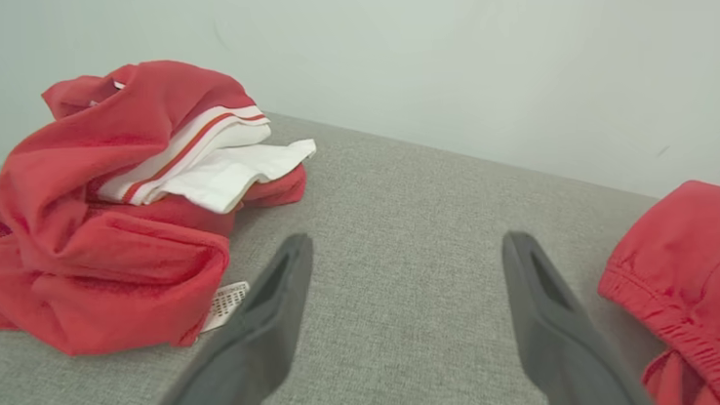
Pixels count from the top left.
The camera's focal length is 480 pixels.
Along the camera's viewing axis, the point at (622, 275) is 24 cm out.
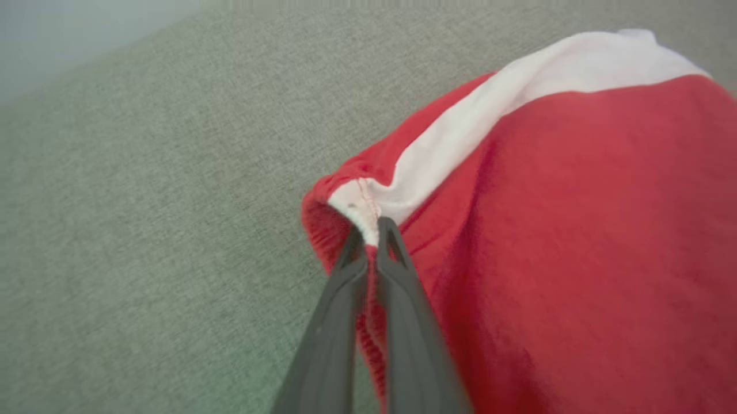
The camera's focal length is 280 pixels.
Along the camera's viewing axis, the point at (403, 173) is 12 cm out.
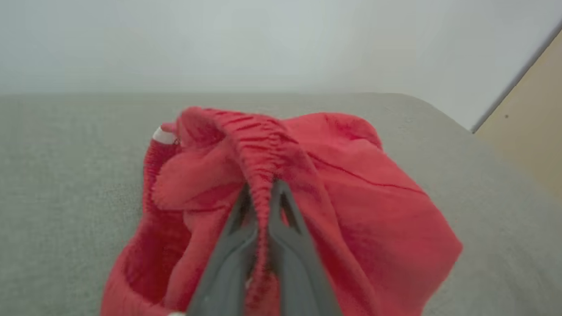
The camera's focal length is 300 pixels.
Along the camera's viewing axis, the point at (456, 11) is 75 cm out.
